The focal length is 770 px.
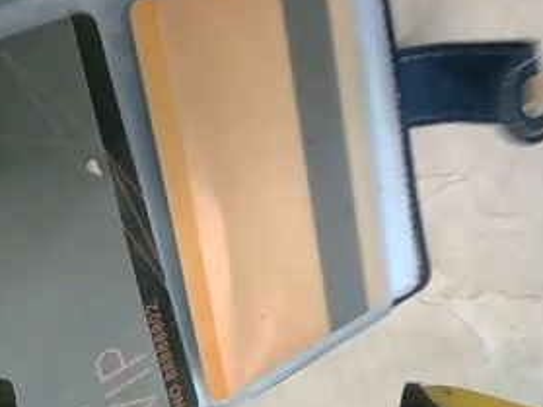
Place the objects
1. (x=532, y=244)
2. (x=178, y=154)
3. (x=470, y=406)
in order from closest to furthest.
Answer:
(x=470, y=406)
(x=178, y=154)
(x=532, y=244)

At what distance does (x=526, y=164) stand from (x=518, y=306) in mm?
47

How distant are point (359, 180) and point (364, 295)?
2.9cm

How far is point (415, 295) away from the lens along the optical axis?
0.728ft

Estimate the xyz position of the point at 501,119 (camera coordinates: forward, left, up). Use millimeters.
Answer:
(176, -51, 19)

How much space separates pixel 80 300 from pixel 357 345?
95 mm

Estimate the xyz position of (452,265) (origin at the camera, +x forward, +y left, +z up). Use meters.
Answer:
(0.230, -0.052, -0.018)

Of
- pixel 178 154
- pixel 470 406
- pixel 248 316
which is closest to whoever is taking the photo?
pixel 470 406

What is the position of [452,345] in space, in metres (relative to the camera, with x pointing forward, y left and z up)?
(0.238, -0.054, -0.042)

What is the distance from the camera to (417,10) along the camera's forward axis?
7.78 inches

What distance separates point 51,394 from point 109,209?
3.4cm

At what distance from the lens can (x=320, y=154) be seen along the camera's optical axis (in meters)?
0.168

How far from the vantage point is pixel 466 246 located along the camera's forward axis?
0.233 meters

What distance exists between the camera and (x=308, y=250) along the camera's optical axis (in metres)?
0.172

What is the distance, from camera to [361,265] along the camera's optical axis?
18.4cm

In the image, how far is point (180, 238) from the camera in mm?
148

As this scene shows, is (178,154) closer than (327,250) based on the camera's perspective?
Yes

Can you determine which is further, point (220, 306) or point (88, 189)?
point (220, 306)

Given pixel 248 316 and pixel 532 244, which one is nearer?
pixel 248 316

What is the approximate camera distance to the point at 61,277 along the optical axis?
0.132 meters

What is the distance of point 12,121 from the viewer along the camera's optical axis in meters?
0.120

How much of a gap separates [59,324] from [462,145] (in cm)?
13.2
